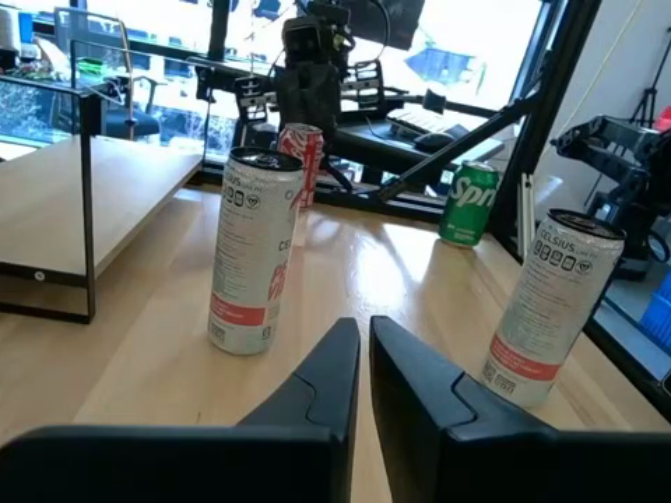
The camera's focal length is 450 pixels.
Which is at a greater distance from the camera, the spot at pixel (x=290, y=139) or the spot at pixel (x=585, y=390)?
The spot at pixel (x=290, y=139)
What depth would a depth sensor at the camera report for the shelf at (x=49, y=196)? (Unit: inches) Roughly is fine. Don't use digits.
Eighteen inches
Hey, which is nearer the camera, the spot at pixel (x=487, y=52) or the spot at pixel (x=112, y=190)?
The spot at pixel (x=112, y=190)
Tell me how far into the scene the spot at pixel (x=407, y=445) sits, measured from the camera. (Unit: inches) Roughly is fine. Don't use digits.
Three inches
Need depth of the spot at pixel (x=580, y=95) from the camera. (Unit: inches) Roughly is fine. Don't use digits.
One hundred thirty-seven inches
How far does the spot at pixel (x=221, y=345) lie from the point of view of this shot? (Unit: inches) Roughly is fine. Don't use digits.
Fourteen inches
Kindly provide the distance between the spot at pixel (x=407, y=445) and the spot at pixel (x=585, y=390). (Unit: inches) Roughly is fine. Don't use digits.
Seventeen inches
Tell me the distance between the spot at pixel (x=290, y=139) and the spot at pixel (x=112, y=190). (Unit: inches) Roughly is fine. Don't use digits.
Nine inches
